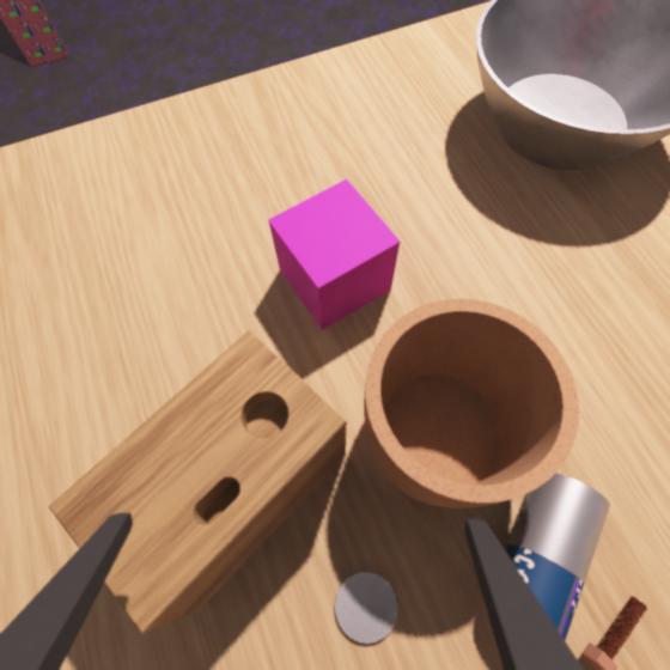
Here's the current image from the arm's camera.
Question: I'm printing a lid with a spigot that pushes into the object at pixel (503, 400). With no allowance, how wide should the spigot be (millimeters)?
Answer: approx. 56 millimetres

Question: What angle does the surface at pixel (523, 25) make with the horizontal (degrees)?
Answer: approx. 64 deg

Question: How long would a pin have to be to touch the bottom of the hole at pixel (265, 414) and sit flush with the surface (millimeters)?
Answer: approx. 10 millimetres

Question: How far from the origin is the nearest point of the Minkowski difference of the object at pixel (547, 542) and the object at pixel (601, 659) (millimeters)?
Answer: approx. 12 millimetres

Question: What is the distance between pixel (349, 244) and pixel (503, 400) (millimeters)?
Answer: approx. 87 millimetres

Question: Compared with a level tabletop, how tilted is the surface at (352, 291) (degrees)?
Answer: approx. 90 deg

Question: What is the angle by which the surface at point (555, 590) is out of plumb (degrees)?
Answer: approx. 83 deg

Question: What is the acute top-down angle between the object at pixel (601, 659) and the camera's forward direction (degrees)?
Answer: approx. 48 deg

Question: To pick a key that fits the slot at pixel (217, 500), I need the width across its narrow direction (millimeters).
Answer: approx. 7 millimetres

